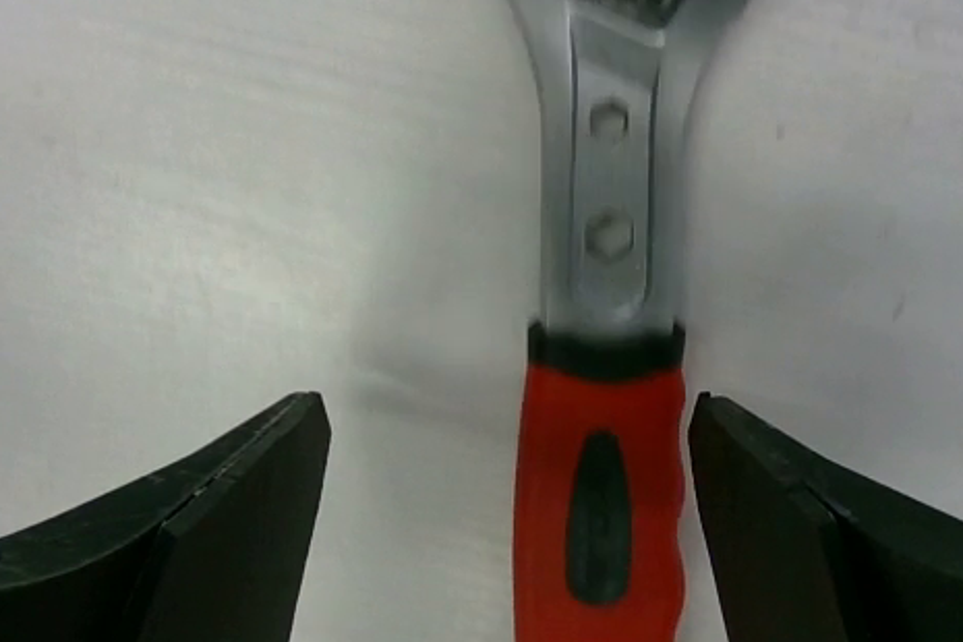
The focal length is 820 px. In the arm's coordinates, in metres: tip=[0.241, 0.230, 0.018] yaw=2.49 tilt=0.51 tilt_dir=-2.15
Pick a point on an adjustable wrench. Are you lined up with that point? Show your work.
Adjustable wrench: at (599, 551)
Going straight down, the gripper lands at: (508, 377)
Gap right in the image ~ 0.018 m
Gap up in the image ~ -0.029 m
Image right, in the arm's axes = (cos(yaw), sin(yaw)) = (cos(2.49), sin(2.49)) = (-0.795, 0.606)
Image up, in the arm's axes = (-sin(yaw), cos(yaw)) = (-0.606, -0.795)
Move = gap right * image right + gap up * image up = 0.018 * (-0.795, 0.606) + (-0.029) * (-0.606, -0.795) = (0.003, 0.034) m
Goal = tip + move = (0.241, 0.230) + (0.003, 0.034) = (0.244, 0.264) m
Length of the move = sqrt(0.003**2 + 0.034**2) = 0.034 m
Lined up (within 0.02 m)? 0.034 >= 0.02, so no
